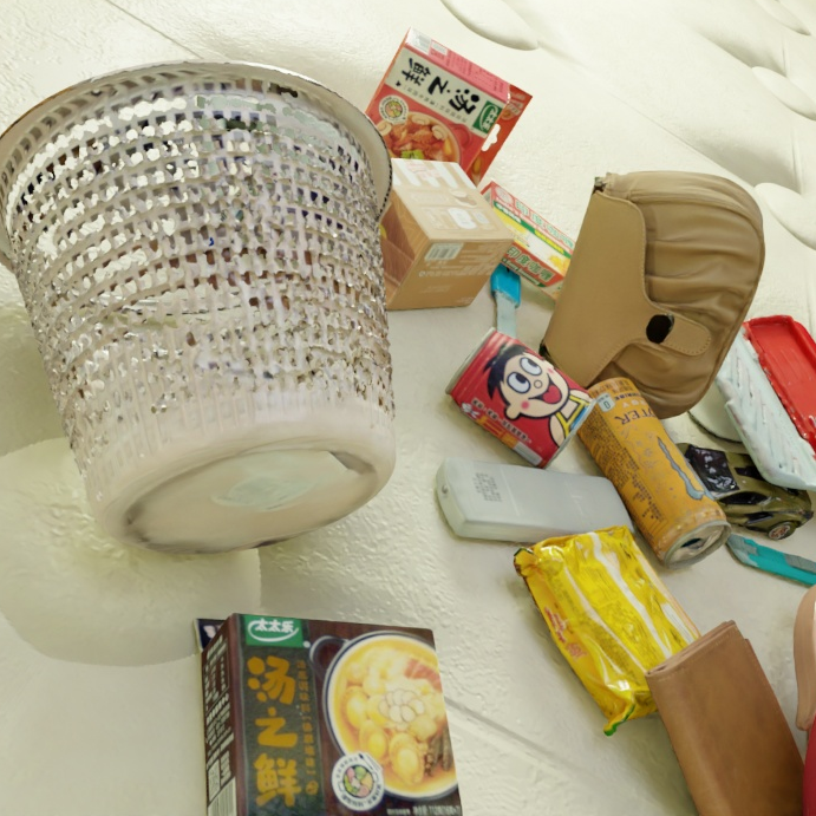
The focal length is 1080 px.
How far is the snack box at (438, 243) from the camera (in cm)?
86.1
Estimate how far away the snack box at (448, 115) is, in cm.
97.2
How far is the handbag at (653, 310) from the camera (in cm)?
85.7
